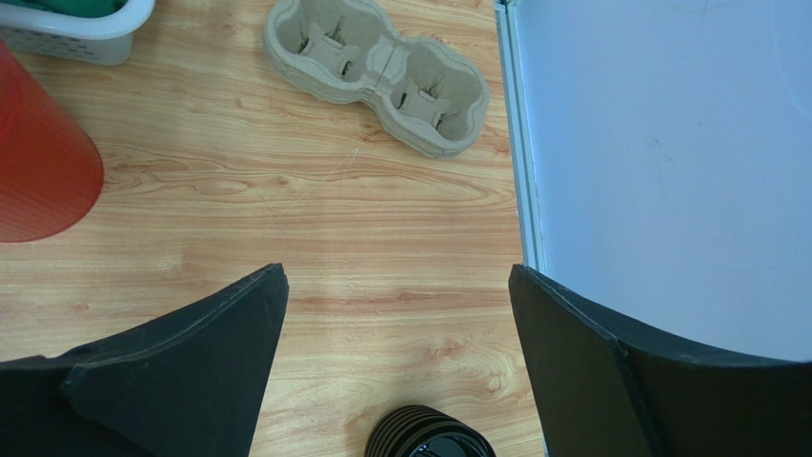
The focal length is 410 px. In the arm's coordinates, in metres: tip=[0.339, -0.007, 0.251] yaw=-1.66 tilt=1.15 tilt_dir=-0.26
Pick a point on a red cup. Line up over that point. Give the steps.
Red cup: at (51, 170)
Spot straight below the gripper: (306, 304)
Offset right in the image ≈ -0.173 m
Offset up in the image ≈ 0.075 m
Image right, in the arm's axes = (cos(yaw), sin(yaw)) = (cos(-1.66), sin(-1.66)) = (-0.089, -0.996)
Image up, in the arm's axes = (-sin(yaw), cos(yaw)) = (0.996, -0.089)
Move = offset right × image right + offset up × image up = -0.173 × (-0.089, -0.996) + 0.075 × (0.996, -0.089) = (0.090, 0.166) m
New position = tip + move = (0.339, -0.007) + (0.090, 0.166) = (0.429, 0.159) m
Length of the move = √(0.090² + 0.166²) = 0.189 m
Lined up already (within 0.02 m)? 0.189 ≥ 0.02, so no
